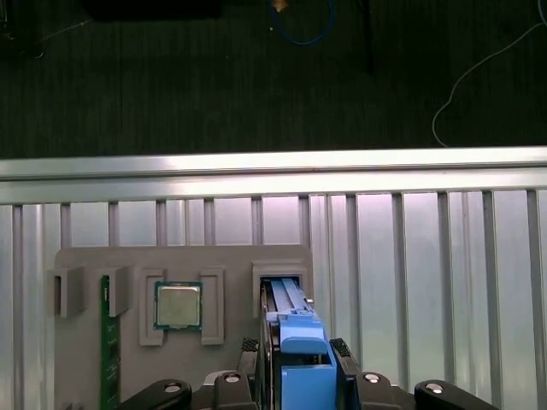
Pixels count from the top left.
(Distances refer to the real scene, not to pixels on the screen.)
Operator: What's the spatial distance between pixel column 276, row 116 and pixel column 239, row 272? Answer in a sentence.
Robot: My estimate is 0.895 metres.
Operator: How far off is pixel column 59, row 287 from whoever took this picture? Tell me briefly.
Robot: Somewhere near 0.252 metres.
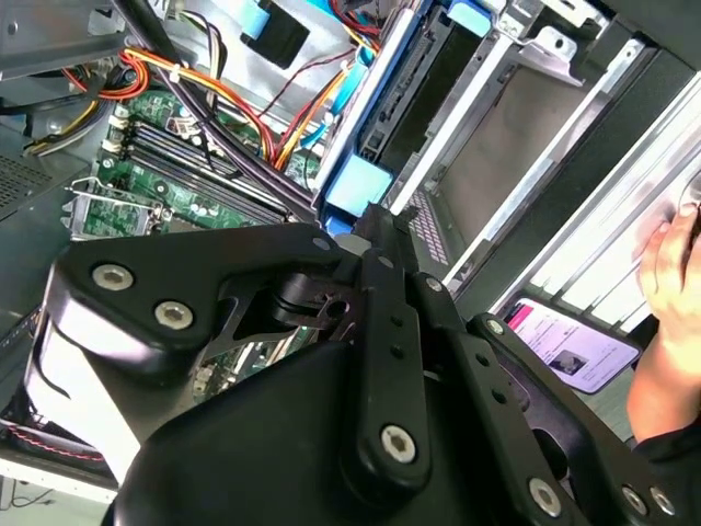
Operator: What's the spatial distance between pixel column 176, row 175 and pixel column 381, row 227? Answer in a sentence.
Robot: My estimate is 0.253 metres.
Operator: How far off is pixel column 483, row 290 from whoever took this picture? Tell me briefly.
Robot: Somewhere near 0.211 metres.
